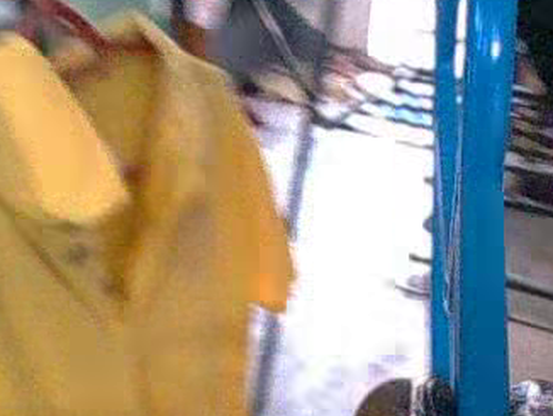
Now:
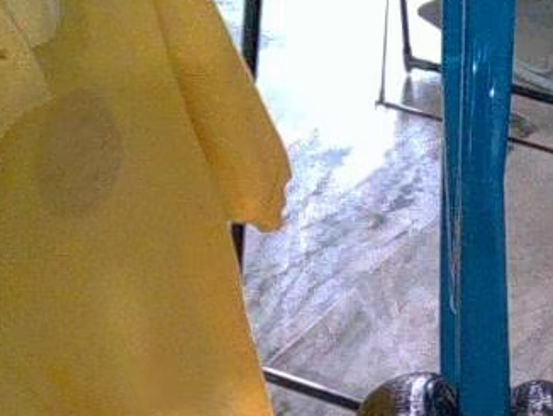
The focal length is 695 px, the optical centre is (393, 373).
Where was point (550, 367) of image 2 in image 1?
out of view
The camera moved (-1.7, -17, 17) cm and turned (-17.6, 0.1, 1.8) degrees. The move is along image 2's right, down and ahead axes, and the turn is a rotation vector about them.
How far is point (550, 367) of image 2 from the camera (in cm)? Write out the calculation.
Same point in image 1: out of view, so can't triangulate
Depth ~ 100.4 cm
